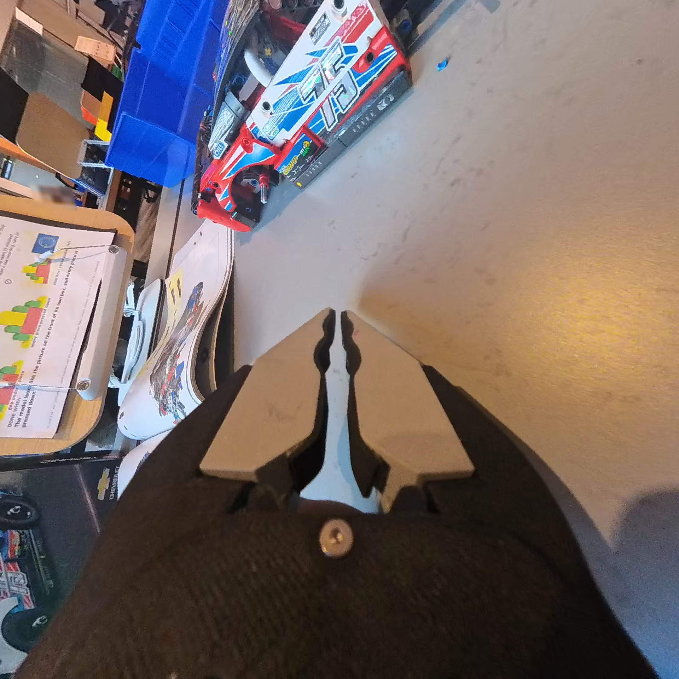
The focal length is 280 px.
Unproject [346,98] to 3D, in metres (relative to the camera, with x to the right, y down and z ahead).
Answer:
(0.004, -0.142, 0.168)

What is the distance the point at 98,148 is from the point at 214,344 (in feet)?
6.92

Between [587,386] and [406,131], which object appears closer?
[587,386]

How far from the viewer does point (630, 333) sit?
8.0cm

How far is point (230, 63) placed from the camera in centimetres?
16.5

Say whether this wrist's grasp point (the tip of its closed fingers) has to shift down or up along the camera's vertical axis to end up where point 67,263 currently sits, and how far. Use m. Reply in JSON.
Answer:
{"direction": "up", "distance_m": 0.090}

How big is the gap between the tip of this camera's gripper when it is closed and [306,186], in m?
0.12

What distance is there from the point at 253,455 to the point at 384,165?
0.535ft

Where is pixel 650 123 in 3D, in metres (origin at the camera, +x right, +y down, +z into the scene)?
(0.093, -0.064, 0.085)

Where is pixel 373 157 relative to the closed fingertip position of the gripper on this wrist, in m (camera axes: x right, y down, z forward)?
(0.020, -0.093, 0.016)

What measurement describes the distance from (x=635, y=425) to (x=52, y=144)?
87.13 inches

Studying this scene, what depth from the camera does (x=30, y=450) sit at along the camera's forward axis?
1.082 ft

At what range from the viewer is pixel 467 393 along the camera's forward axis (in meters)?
0.11

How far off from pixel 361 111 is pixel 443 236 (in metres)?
0.10

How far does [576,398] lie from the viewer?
86 millimetres

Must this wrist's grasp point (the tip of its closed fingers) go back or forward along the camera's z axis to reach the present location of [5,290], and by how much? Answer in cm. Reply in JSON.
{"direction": "forward", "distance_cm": 21.1}

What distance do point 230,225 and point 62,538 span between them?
1.553 feet

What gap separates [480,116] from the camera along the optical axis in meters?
0.12

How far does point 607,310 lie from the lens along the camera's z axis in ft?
0.28

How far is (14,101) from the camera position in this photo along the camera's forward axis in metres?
1.28

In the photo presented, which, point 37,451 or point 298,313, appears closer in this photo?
point 298,313

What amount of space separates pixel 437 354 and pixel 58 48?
26.471 ft

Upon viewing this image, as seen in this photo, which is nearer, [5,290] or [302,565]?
[302,565]

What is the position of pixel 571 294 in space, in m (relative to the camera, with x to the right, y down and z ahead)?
(0.074, -0.015, 0.091)

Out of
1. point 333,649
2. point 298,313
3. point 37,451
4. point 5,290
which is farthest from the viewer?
point 5,290

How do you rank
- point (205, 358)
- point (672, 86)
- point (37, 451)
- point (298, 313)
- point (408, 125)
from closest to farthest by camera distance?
point (672, 86), point (408, 125), point (298, 313), point (205, 358), point (37, 451)

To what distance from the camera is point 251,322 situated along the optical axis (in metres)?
0.24
